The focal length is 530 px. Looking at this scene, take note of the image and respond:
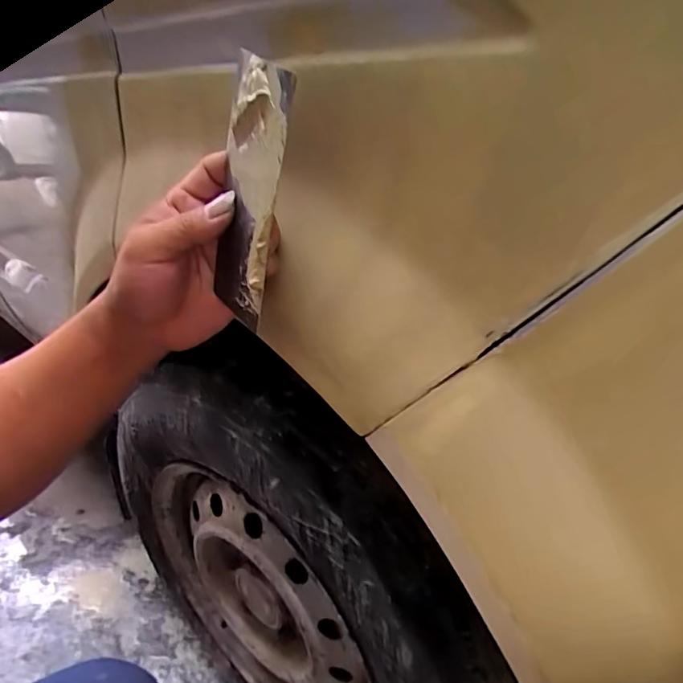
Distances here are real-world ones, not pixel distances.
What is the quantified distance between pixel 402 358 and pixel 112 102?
0.341m

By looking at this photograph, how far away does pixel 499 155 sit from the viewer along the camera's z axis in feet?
0.838

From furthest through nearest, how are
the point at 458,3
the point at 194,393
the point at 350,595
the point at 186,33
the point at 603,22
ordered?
the point at 194,393 > the point at 350,595 > the point at 186,33 > the point at 458,3 > the point at 603,22

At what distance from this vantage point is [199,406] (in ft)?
1.624

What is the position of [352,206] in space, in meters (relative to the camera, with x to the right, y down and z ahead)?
(0.006, -0.076, 0.298)

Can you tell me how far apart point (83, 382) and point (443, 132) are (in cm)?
26.2

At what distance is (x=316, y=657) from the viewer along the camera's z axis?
549 mm

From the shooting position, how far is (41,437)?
343 millimetres

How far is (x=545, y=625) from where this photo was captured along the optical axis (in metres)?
0.287

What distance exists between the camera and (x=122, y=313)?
0.315m

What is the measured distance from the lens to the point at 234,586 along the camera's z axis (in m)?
0.659

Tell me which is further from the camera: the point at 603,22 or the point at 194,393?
the point at 194,393

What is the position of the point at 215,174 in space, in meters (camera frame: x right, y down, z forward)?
(-0.074, -0.098, 0.307)

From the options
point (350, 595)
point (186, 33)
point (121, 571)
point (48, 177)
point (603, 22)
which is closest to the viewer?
point (603, 22)

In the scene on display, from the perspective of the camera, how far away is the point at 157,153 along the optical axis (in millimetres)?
422

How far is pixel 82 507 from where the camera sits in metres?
1.204

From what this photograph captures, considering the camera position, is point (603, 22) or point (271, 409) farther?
point (271, 409)

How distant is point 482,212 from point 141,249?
18.7 cm

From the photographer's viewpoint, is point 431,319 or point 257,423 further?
point 257,423

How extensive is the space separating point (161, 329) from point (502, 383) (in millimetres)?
203

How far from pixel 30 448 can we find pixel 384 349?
9.48 inches

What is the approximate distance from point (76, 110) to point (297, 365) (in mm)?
348

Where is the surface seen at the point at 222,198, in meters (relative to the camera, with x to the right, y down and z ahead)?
(-0.068, -0.081, 0.298)
